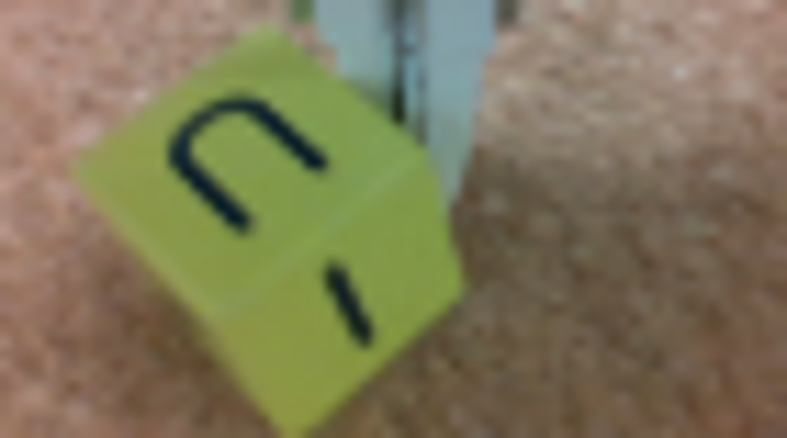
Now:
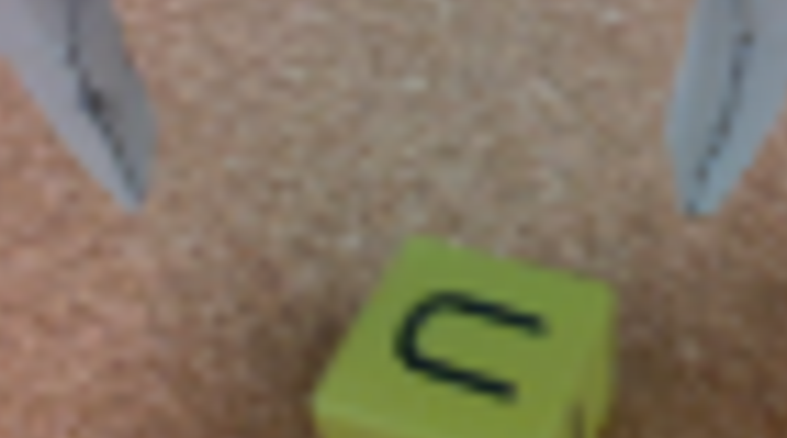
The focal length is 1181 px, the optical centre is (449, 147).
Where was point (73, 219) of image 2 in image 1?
out of view
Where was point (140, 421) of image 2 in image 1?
out of view
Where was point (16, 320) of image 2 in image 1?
out of view
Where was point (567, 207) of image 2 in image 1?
hidden
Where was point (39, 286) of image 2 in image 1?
out of view
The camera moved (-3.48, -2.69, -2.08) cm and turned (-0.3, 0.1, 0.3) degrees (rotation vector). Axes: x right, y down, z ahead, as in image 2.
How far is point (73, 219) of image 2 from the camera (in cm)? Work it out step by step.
Same point in image 1: out of view, so can't triangulate
Estimated depth ≈ 24.5 cm
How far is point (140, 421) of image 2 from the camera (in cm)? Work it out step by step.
Same point in image 1: out of view, so can't triangulate
Estimated depth ≈ 21.2 cm
